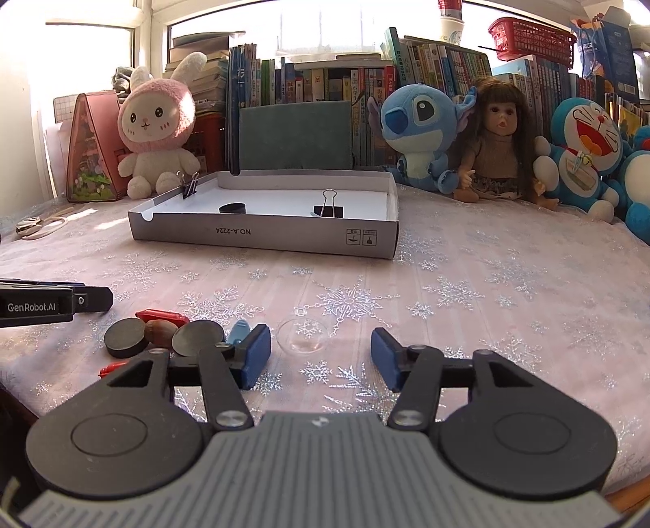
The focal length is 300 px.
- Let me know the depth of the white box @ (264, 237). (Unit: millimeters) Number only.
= 277
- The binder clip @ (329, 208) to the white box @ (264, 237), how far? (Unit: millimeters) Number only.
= 95
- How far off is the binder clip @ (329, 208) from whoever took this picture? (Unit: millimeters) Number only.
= 338
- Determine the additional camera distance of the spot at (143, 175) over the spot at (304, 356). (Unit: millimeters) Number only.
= 333
